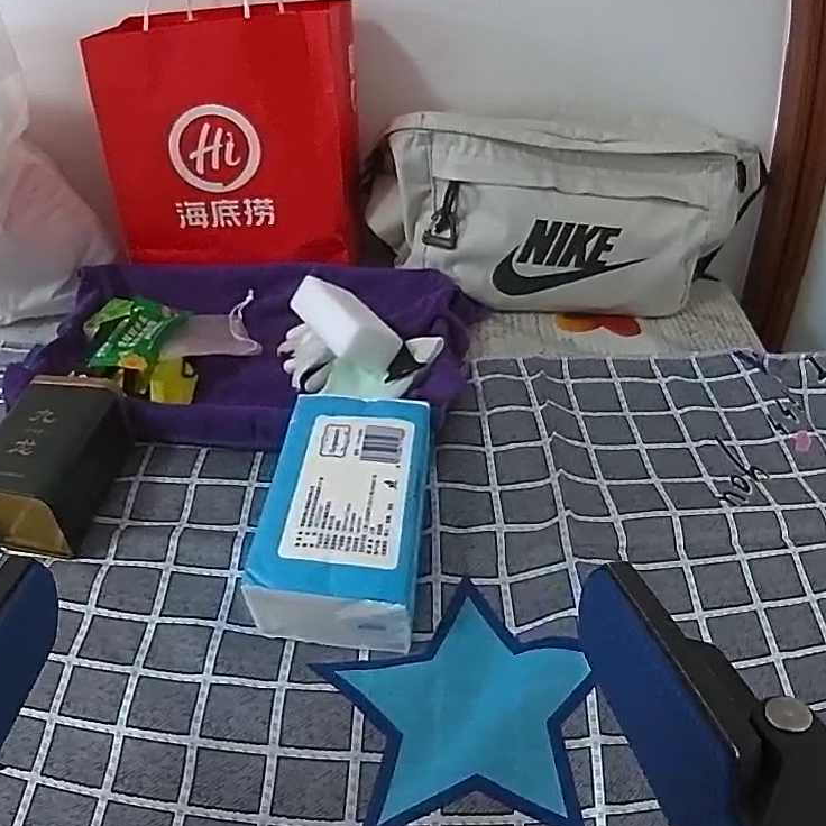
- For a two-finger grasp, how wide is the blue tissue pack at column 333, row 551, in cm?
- The blue tissue pack at column 333, row 551: about 9.0cm.
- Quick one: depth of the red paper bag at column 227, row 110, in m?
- The red paper bag at column 227, row 110 sits about 0.571m away.
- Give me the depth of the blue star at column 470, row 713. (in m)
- The camera is 0.328m from the blue star at column 470, row 713.
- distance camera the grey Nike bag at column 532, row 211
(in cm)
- Approximately 57.7cm.
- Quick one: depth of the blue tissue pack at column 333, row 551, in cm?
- Looks like 36.2cm.
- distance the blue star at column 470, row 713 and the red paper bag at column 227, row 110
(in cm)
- Best guess: 50.3cm.
